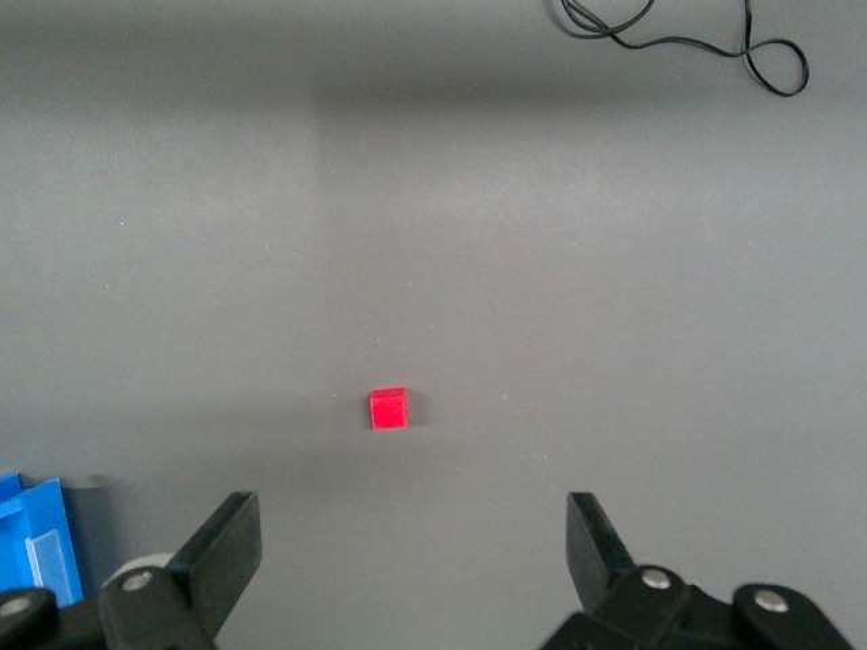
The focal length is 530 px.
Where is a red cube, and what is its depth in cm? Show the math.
Pixel: (389, 413)
Opposite edges: (387, 389), (390, 428)
Size in the image = √((390 - 387)² + (428 - 389)²) = 39 px
Real size ≈ 4.3 cm
Depth = focal length · real size / size in the image = 530 · 4.3 / 39 = 58.4 cm
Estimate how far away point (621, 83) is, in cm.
55.5
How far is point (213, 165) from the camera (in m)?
0.56
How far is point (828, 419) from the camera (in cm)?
61.6
